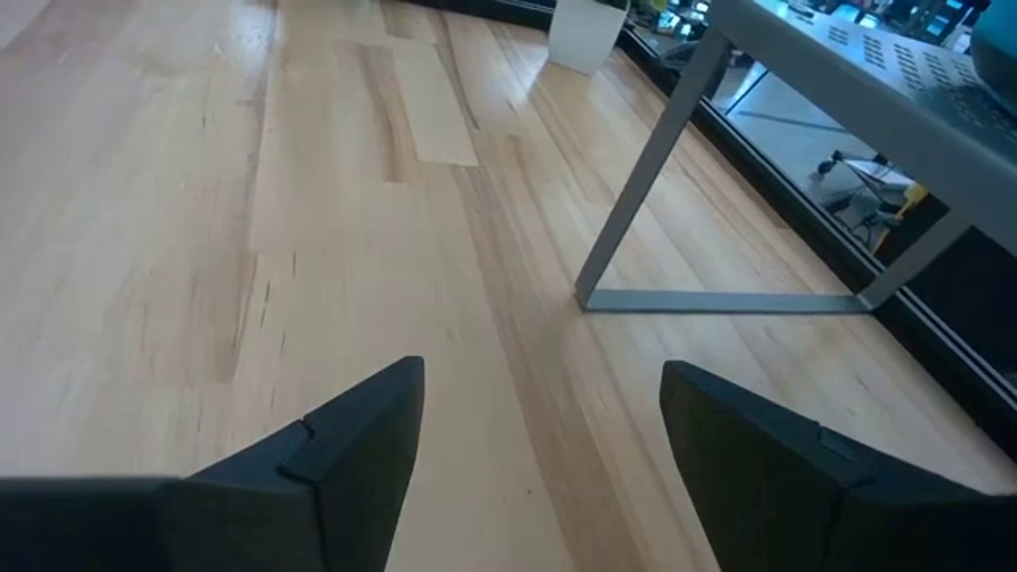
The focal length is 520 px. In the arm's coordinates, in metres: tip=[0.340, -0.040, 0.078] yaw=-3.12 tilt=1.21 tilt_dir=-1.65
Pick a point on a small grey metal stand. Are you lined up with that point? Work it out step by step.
Small grey metal stand: pixel (898, 88)
Going straight down, the gripper lands at: (464, 552)
Gap right in the picture ≈ 0.073 m
Gap up in the picture ≈ 0.059 m
Picture right, in the arm's axes = (cos(yaw), sin(yaw)) = (cos(-3.12), sin(-3.12)) = (-1.000, -0.022)
Picture up, in the arm's axes = (-sin(yaw), cos(yaw)) = (0.022, -1.000)
Move = gap right * picture right + gap up * picture up = 0.073 * (-1.000, -0.022) + 0.059 * (0.022, -1.000) = (-0.072, -0.061) m
New position = tip + move = (0.340, -0.040) + (-0.072, -0.061) = (0.268, -0.101) m
Distance to move = sqrt((-0.072)^2 + (-0.061)^2) = 0.094 m
Lined up (within 0.02 m)? 0.094 >= 0.02, so no
